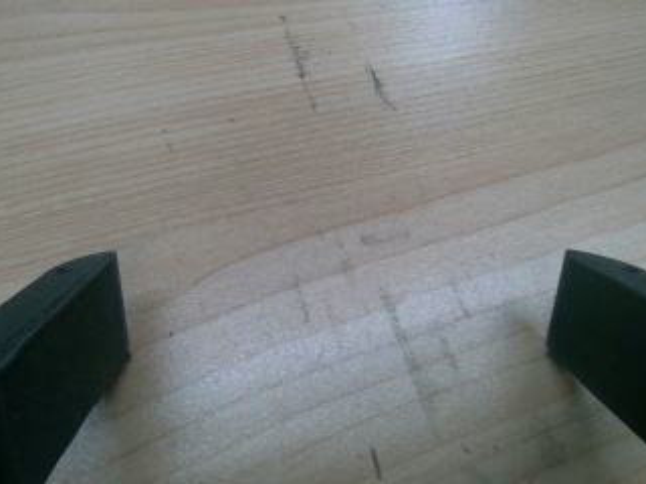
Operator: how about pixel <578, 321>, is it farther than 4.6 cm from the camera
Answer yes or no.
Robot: yes
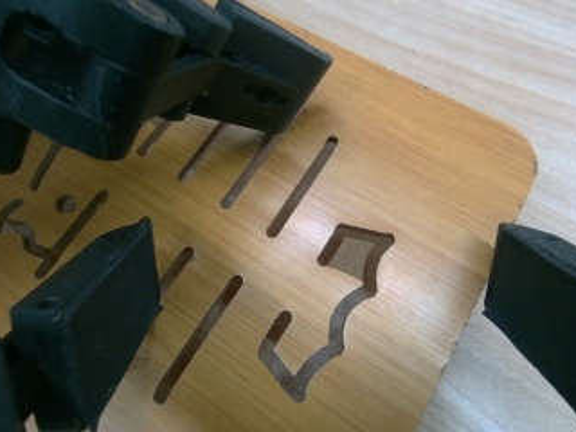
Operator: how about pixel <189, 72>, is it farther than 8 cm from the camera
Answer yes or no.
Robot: no
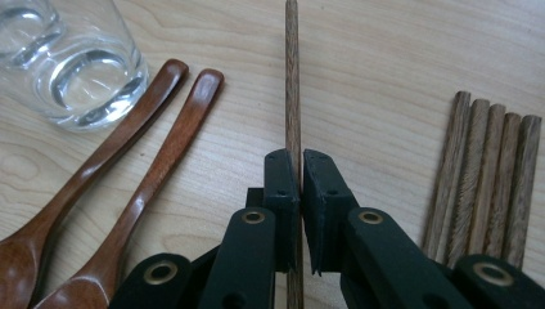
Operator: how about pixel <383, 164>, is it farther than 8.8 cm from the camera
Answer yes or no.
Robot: yes
